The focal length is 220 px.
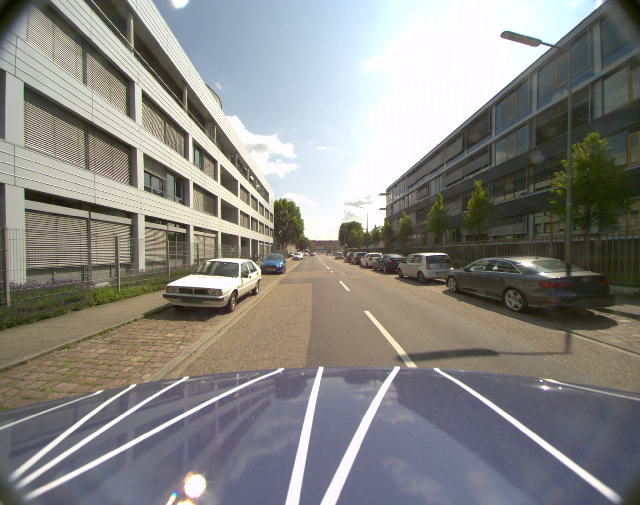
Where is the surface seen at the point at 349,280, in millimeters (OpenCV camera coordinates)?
(1478, 1352, 11937)

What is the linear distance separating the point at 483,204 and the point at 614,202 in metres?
5.94

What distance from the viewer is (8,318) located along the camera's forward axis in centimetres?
414

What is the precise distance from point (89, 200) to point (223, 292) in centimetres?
785

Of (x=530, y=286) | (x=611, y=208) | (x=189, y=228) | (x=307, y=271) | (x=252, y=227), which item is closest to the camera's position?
(x=530, y=286)

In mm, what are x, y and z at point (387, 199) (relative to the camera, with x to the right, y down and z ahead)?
(15796, -13193, 53883)

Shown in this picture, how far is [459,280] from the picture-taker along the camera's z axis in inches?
318

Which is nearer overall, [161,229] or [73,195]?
[73,195]

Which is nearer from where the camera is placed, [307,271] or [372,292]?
[372,292]

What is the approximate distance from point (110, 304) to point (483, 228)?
1804cm

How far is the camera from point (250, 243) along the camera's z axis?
31446mm

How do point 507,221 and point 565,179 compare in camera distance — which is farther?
point 507,221

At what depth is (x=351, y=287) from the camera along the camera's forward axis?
970 cm

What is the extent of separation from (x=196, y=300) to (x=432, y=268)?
982cm

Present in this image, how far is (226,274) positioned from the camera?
8.45m

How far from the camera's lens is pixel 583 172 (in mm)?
8959

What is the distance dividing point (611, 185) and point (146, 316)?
15.9 metres

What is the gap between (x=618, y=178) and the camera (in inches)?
323

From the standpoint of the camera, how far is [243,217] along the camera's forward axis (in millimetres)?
29009

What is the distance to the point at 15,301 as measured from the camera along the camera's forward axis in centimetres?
446

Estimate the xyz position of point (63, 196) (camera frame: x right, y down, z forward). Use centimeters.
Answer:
(-901, -203, 785)

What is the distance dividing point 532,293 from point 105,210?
15313 mm

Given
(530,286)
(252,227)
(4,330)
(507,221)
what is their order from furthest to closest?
(252,227) → (507,221) → (530,286) → (4,330)
